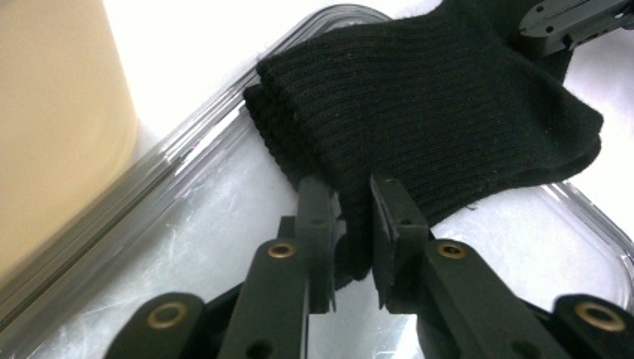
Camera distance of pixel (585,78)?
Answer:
18.7 centimetres.
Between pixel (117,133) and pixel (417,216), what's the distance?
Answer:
7.9 centimetres.
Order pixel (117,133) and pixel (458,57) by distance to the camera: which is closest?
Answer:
Pixel (117,133).
